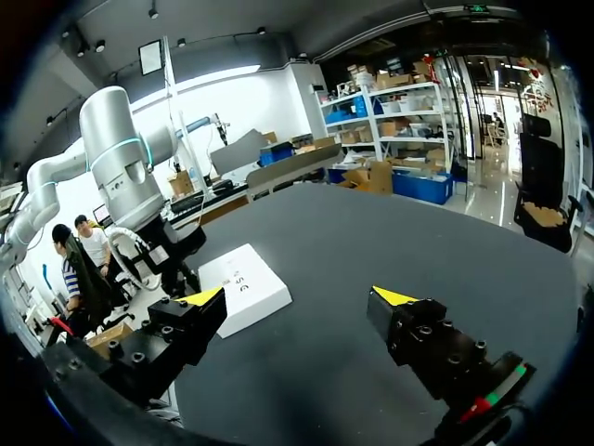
how about the point at 456,233, is it farther than 600 mm from the camera
No
I need to know: is the point at 191,173 over 4000 mm from the camera?
No
Find which of the point at 171,246 and the point at 261,267 lies farther from the camera.
The point at 261,267
What's the distance from my viewpoint to the point at 310,194 in mm?
785 mm
